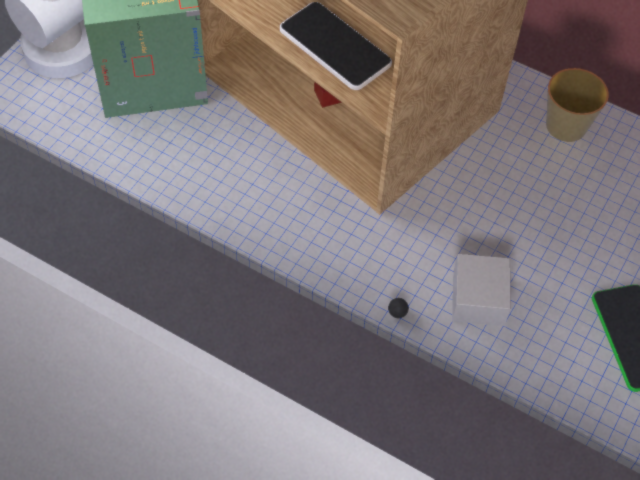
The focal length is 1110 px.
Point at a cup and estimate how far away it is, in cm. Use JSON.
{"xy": [574, 98], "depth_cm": 170.8}
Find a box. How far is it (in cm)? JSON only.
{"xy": [481, 290], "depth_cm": 149.6}
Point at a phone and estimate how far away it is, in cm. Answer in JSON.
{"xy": [336, 45], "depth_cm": 152.9}
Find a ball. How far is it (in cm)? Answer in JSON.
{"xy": [398, 308], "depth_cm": 150.4}
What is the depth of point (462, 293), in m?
1.492
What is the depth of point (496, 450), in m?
2.396
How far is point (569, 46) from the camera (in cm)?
200.2
